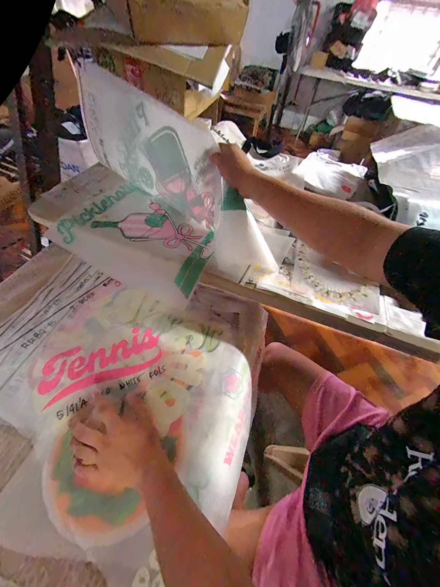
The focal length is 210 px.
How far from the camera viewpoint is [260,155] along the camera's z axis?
0.821 m

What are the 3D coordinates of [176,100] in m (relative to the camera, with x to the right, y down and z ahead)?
(-0.112, -0.498, 0.548)

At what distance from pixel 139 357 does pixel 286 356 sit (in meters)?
0.431

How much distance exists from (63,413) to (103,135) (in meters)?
0.642

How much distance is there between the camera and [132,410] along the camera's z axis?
1.268 ft

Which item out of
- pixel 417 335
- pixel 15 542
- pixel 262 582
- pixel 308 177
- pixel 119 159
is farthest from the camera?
pixel 308 177

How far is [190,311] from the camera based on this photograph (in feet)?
1.683

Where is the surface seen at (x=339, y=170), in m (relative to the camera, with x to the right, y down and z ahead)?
(0.454, -0.465, 0.804)

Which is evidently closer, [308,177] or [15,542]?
[15,542]

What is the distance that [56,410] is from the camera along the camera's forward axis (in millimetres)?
390

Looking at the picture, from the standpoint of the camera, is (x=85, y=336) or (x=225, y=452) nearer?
(x=225, y=452)

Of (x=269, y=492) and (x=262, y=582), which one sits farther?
(x=269, y=492)

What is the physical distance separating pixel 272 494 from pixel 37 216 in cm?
115.9

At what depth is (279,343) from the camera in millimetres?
664

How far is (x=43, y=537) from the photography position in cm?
30.0

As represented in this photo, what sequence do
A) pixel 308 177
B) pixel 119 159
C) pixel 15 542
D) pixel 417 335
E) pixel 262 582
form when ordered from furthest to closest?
pixel 308 177 > pixel 119 159 > pixel 417 335 > pixel 262 582 > pixel 15 542

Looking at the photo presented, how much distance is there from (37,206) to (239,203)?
0.528 meters

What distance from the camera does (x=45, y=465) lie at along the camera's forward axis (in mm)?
347

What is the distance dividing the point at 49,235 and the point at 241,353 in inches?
21.40

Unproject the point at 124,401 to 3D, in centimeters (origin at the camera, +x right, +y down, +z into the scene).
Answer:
(-17.8, 20.1, 39.6)

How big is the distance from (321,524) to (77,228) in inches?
32.32

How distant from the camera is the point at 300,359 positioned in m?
0.634

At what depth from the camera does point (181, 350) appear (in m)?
0.462
